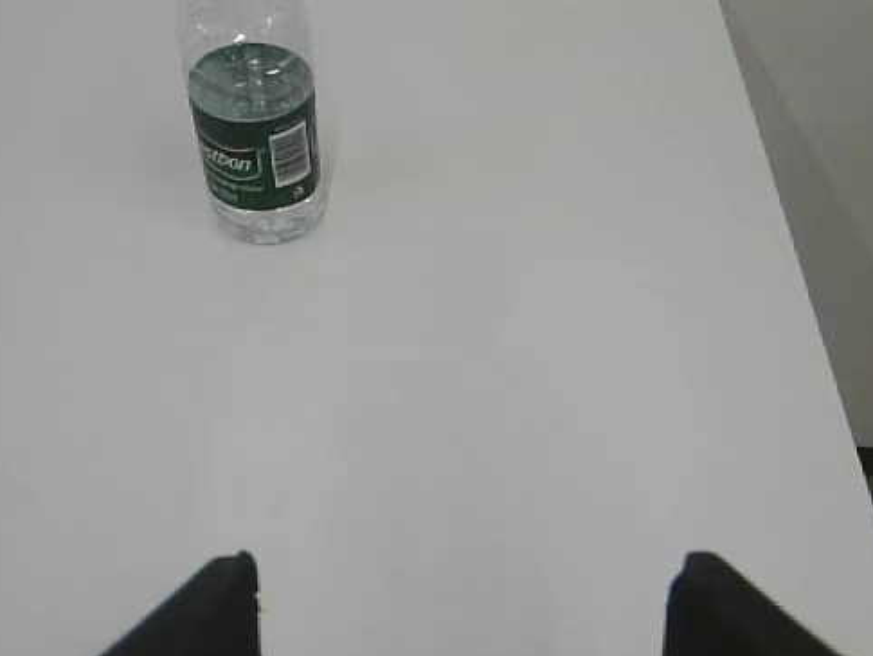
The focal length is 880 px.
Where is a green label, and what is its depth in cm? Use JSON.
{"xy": [260, 163], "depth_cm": 42.2}
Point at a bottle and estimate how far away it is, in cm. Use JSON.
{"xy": [243, 49], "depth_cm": 38.8}
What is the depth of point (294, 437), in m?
0.397
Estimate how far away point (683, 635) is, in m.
0.107
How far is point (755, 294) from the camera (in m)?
0.468
